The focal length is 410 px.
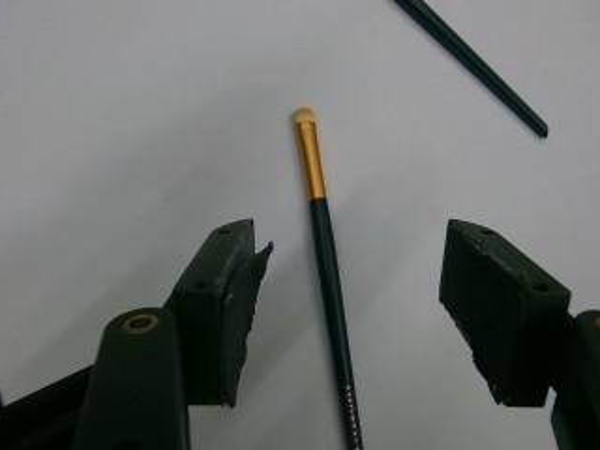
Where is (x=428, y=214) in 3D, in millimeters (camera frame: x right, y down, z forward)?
(56, -4, 176)

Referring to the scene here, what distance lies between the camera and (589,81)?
19.9cm

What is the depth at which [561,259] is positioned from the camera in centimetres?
17.5

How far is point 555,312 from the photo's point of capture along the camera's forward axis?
0.222 ft

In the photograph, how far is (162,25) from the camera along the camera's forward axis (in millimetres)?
190

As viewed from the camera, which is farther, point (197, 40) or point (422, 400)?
point (197, 40)

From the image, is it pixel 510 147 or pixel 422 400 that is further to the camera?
pixel 510 147

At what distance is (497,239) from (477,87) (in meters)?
0.13

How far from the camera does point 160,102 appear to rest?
0.592 feet

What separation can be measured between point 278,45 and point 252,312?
0.455ft

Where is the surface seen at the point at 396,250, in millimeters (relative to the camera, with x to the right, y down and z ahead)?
(41, 11, 171)

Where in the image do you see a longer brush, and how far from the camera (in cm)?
[471,57], 19.2 cm

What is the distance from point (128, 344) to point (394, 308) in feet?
0.40

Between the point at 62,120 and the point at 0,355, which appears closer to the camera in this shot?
the point at 0,355

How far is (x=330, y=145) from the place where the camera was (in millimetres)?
181

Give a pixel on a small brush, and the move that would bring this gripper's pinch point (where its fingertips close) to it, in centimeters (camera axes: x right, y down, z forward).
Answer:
(327, 272), offset (-0.3, 1.2, 4.9)

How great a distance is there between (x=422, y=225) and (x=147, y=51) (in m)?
0.15

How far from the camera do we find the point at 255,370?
0.15 meters

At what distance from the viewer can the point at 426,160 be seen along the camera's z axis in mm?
182
